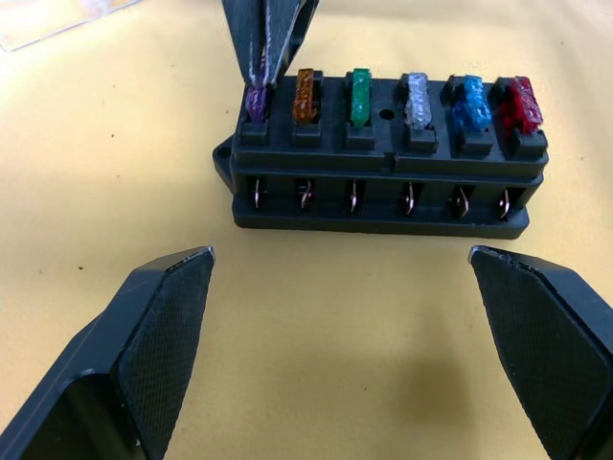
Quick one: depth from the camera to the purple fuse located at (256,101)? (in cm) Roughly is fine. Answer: 10
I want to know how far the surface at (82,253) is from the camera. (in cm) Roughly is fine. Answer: 12
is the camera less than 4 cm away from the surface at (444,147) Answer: No.
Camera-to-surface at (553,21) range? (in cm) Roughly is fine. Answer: 19
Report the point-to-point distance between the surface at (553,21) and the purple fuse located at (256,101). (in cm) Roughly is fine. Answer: 18
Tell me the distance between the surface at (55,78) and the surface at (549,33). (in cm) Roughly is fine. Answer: 23
